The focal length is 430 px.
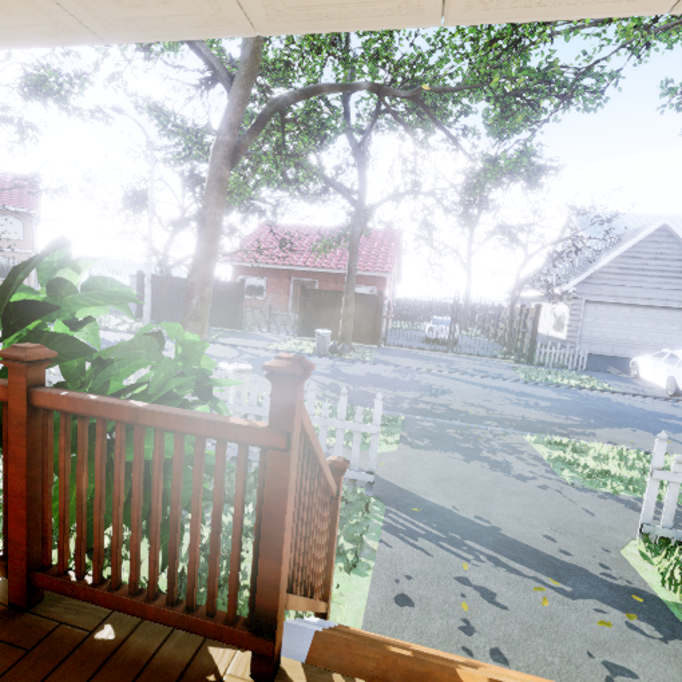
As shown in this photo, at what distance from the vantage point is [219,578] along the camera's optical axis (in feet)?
10.3

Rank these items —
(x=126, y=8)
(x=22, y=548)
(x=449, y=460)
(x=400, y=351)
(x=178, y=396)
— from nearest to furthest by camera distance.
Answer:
(x=22, y=548) → (x=126, y=8) → (x=178, y=396) → (x=449, y=460) → (x=400, y=351)

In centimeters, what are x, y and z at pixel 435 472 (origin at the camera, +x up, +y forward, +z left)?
(-181, 589, -127)

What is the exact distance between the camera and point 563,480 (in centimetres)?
612

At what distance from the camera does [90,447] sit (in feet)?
7.71

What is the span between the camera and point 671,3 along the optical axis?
6.56 ft

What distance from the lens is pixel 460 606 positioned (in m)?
3.16

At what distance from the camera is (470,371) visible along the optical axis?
16.3 meters

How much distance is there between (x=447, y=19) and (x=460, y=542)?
4.08 metres

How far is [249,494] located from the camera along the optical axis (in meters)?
4.64

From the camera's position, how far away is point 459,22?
7.25 ft

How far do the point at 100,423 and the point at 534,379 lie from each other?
15.9 metres

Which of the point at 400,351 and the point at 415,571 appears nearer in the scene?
the point at 415,571

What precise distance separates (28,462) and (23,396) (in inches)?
10.5

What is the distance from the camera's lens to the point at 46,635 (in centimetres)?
157

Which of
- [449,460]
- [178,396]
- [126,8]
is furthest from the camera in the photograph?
[449,460]

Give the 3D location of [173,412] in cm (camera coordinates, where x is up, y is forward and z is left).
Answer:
(-25, 148, 60)

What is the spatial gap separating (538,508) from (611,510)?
3.20 ft

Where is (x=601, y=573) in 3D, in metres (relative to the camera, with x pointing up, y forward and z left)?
(-2.07, 3.89, -2.30)

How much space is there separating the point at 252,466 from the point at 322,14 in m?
4.57

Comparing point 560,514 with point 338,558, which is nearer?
point 338,558

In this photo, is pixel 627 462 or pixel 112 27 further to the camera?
pixel 627 462

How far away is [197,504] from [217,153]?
825 cm
